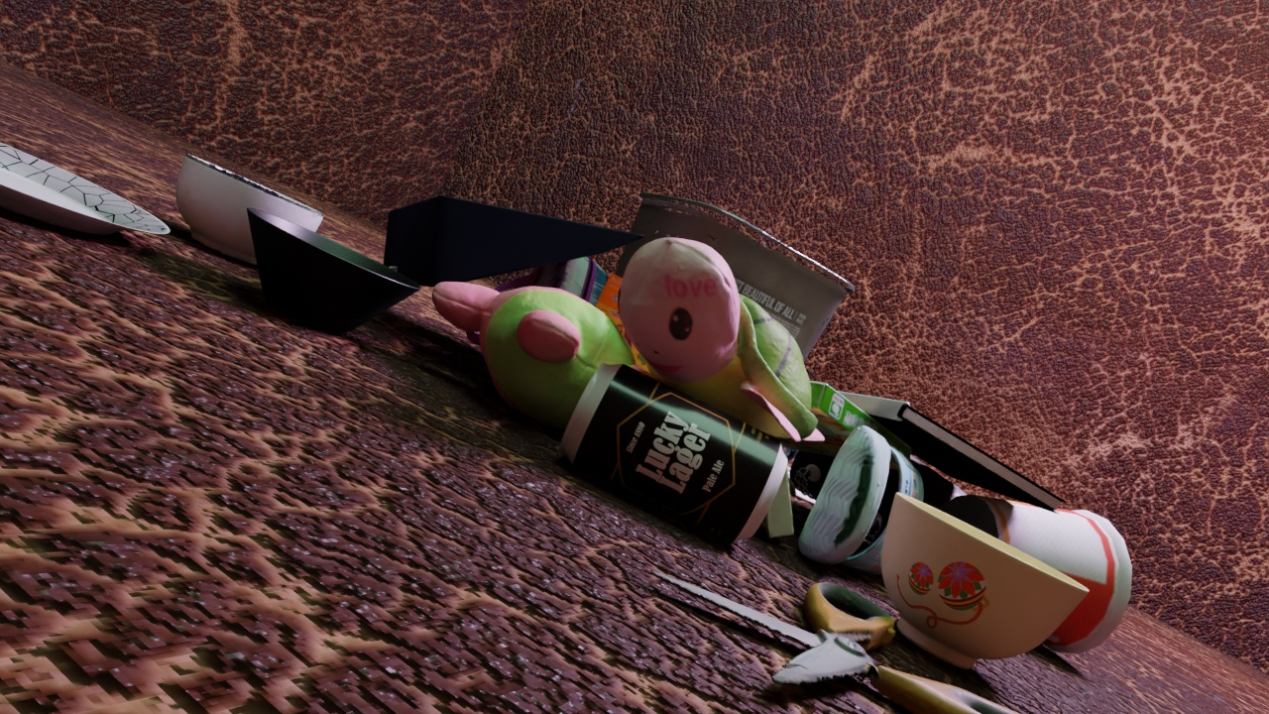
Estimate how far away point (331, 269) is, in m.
0.599
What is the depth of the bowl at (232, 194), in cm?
75.2
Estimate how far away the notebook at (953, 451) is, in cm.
79.4
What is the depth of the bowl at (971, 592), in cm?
54.5
